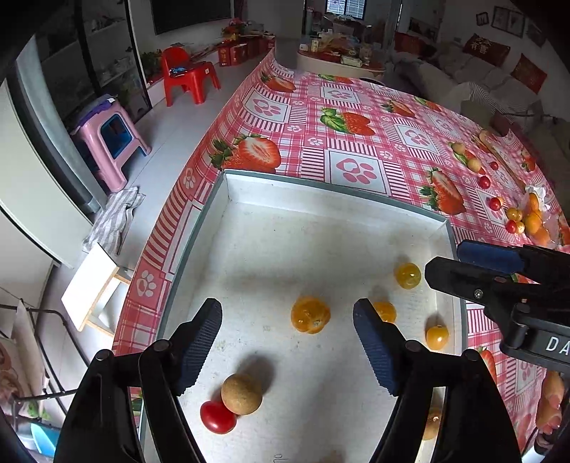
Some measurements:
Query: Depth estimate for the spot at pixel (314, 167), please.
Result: Close to 23.2 cm.
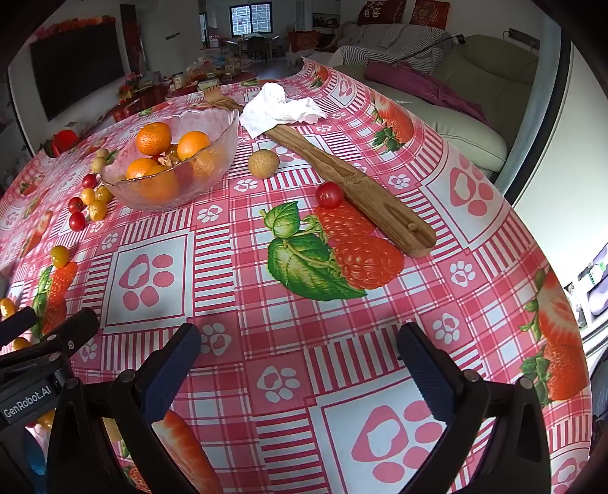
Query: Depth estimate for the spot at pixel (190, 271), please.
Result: Close to 13.4 cm.
